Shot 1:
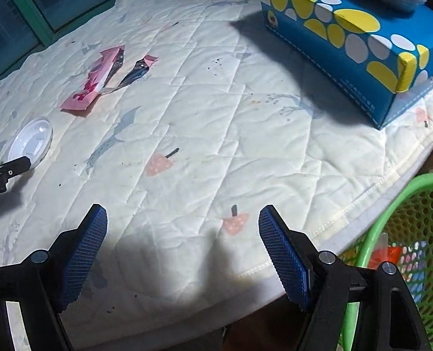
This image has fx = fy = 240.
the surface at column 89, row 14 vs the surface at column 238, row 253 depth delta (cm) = 32.6
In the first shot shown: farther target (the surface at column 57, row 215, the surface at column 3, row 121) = surface at column 3, row 121
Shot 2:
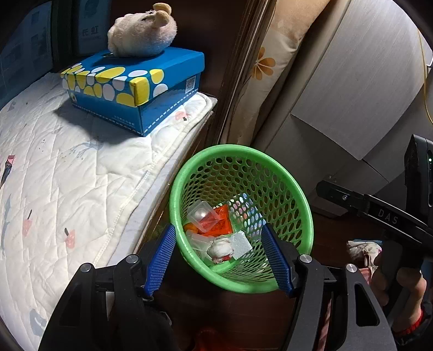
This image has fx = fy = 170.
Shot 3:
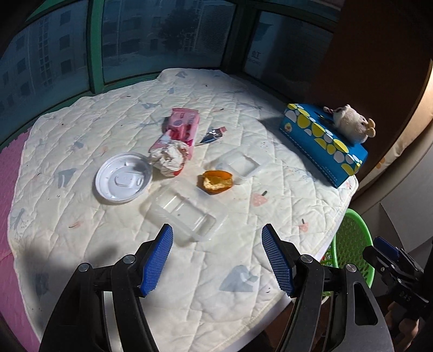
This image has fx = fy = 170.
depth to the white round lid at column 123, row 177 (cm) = 24.0
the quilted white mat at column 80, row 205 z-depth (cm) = 19.4
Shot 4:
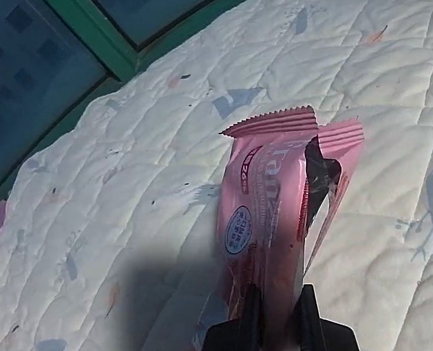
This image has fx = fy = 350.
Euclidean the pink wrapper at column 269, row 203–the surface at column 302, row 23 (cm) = 27.4
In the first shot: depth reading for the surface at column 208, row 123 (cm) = 23.5
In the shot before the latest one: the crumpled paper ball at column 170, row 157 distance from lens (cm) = 22.2
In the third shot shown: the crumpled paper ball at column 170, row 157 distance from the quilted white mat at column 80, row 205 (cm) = 16.5
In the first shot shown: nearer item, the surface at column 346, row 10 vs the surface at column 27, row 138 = surface at column 346, row 10
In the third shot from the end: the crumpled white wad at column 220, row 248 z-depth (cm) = 40.4
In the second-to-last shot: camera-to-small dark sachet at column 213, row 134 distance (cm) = 34.4
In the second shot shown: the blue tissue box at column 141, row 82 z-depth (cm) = 14.5
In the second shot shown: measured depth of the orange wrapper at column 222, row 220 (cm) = 42.7
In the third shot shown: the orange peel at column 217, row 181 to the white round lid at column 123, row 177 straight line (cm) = 15.3
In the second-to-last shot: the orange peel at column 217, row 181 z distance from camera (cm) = 25.1
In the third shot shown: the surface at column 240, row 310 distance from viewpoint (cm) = 15.7
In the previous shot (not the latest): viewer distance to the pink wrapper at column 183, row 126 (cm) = 30.8
